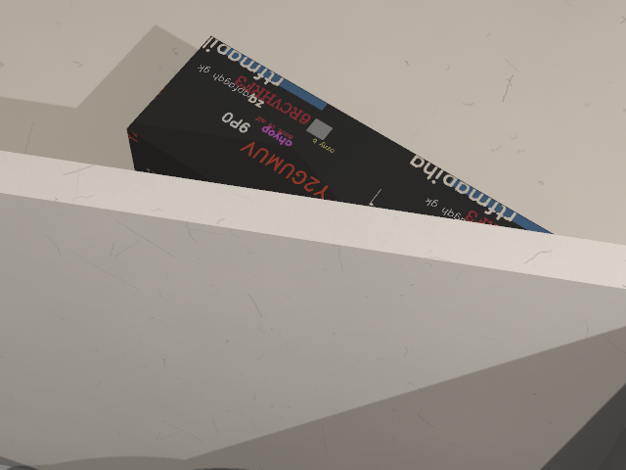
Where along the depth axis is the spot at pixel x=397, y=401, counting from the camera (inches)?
11.5
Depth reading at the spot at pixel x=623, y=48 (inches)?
18.3
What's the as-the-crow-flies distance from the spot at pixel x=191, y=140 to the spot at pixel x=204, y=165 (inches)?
0.4
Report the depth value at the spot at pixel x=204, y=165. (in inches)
15.7
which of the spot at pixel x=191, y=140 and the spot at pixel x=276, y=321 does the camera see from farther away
spot at pixel x=191, y=140
